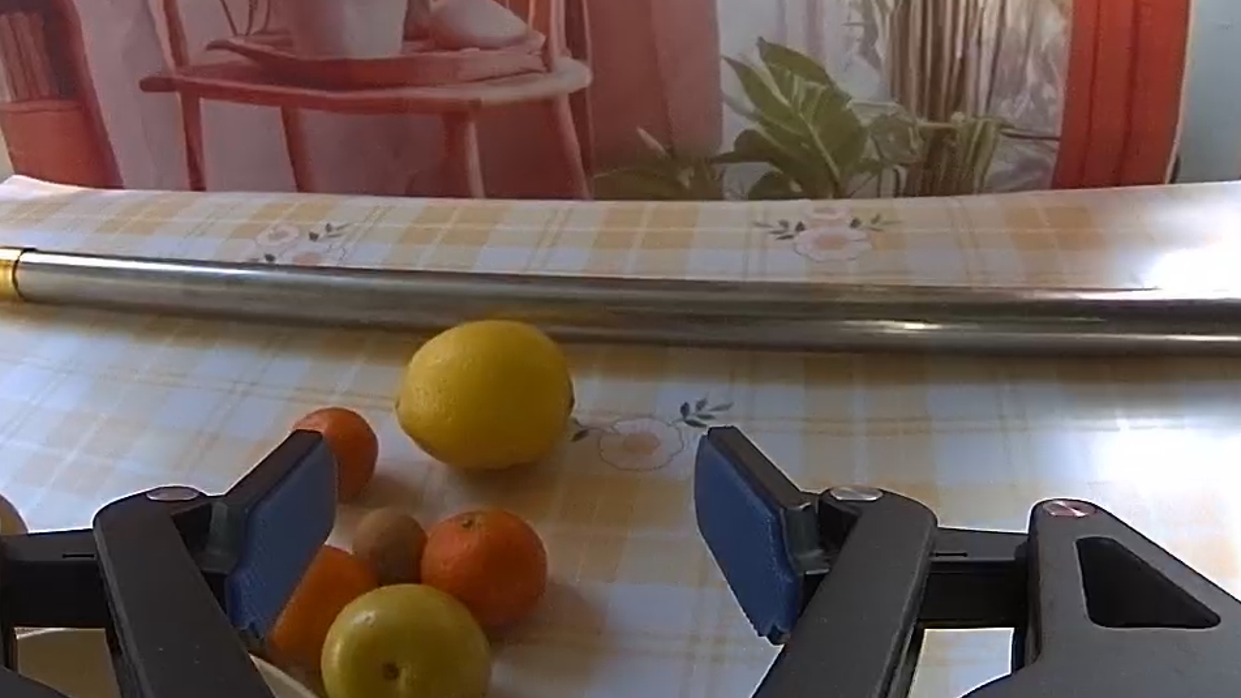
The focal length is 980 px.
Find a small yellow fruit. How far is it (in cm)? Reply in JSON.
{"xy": [404, 649], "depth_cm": 23.2}
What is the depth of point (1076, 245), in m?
0.416
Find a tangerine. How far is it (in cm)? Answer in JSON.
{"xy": [488, 560], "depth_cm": 27.3}
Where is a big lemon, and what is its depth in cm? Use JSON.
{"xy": [488, 393], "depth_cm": 32.4}
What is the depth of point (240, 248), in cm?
52.6
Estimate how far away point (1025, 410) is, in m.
0.325
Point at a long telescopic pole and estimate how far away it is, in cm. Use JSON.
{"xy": [694, 304], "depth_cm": 38.1}
